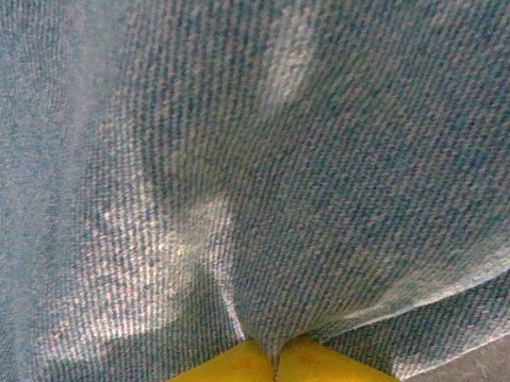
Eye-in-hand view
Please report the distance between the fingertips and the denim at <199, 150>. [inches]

2.0 in

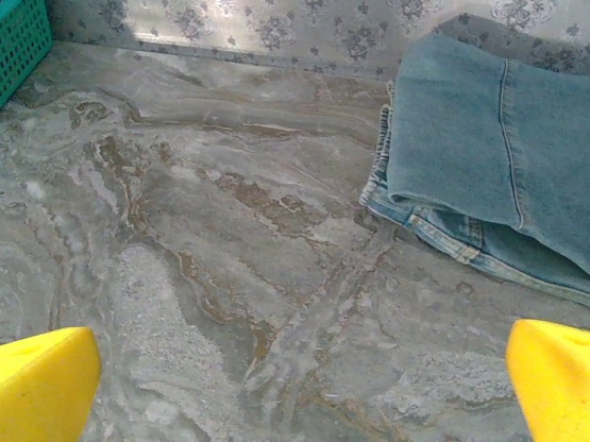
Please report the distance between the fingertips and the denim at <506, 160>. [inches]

12.9 in

